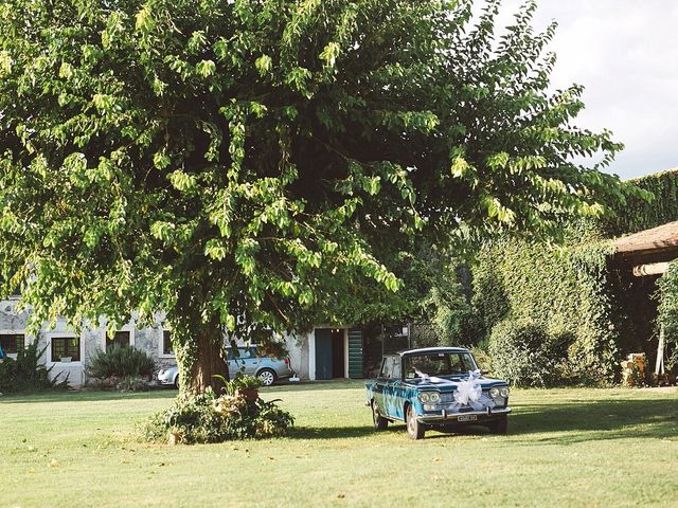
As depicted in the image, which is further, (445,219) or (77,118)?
(445,219)

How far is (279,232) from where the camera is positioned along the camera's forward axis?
13.2 metres

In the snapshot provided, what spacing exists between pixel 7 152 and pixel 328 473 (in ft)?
25.1

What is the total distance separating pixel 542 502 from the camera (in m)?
8.38

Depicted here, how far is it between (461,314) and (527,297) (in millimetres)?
4778

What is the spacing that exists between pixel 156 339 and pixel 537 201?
26955mm

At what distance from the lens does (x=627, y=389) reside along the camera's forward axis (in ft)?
79.3

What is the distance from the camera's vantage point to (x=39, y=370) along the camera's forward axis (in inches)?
1423

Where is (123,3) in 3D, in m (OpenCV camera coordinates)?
(-3.38, -3.93, 13.37)

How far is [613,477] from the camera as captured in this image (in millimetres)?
9664

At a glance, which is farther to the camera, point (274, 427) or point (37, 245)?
point (274, 427)

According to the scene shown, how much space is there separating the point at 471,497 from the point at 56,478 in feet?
18.7

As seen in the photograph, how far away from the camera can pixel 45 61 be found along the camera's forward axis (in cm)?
1266

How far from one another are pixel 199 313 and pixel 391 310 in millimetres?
3705

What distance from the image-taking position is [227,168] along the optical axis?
1405 cm

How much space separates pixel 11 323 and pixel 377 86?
1144 inches

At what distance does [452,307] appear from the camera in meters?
35.6

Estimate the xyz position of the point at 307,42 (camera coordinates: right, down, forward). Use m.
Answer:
(-0.48, -3.26, 13.16)

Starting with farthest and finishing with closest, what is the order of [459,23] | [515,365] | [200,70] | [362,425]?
[515,365] > [362,425] > [459,23] > [200,70]

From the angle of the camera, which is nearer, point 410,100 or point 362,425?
point 410,100

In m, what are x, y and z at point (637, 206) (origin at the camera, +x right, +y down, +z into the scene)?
(9.96, -1.57, 28.47)

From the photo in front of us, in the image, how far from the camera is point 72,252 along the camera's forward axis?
1316 centimetres

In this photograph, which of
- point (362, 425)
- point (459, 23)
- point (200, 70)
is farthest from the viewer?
point (362, 425)
